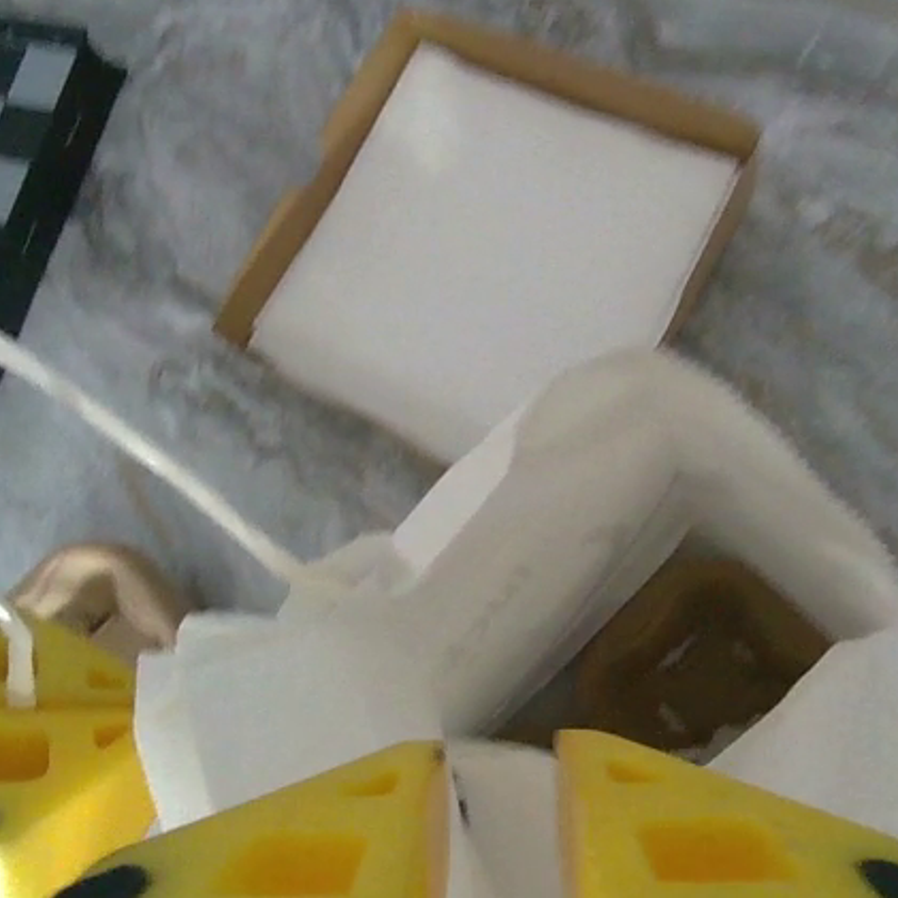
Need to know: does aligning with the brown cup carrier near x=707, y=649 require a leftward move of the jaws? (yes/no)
no
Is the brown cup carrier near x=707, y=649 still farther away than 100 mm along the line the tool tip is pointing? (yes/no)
yes
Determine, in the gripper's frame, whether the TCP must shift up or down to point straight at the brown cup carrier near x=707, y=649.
down
